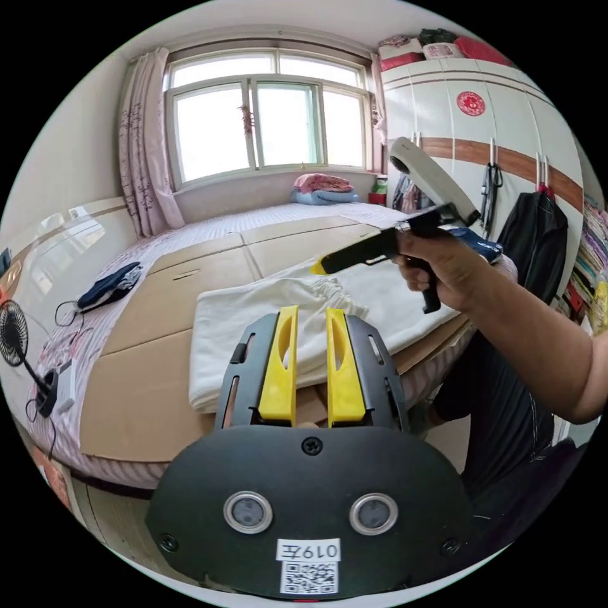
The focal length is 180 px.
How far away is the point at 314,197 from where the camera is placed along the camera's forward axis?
86.84 inches

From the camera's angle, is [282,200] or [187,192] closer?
[187,192]

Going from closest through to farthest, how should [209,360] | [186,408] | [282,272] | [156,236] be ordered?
1. [186,408]
2. [209,360]
3. [282,272]
4. [156,236]

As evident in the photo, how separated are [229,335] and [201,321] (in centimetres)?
11.3

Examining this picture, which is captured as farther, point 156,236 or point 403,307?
point 156,236

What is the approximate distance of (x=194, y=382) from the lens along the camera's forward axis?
0.297 m

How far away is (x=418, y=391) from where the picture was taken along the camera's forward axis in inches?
12.70

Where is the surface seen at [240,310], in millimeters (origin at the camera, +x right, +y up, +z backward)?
(-183, -1, -470)

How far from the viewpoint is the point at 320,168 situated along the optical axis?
8.747 ft

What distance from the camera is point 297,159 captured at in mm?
2644

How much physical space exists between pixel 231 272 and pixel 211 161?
116.46 inches

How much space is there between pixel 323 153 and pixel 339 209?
6.466 feet

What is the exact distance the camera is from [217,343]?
379 millimetres

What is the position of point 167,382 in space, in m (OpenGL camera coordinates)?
(-0.297, -0.156, -0.293)

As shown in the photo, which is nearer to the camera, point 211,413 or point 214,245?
point 211,413

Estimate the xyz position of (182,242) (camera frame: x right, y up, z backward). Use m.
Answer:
(-1.181, 0.635, -1.379)

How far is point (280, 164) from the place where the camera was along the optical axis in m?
2.533

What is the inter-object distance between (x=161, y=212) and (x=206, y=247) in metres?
1.899

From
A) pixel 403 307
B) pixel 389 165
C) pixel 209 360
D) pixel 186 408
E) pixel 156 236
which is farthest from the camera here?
pixel 389 165

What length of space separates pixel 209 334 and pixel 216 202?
9.125ft

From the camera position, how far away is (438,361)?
0.335 meters

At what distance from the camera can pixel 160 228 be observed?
1.930 m

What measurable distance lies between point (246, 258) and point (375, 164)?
13.365 ft
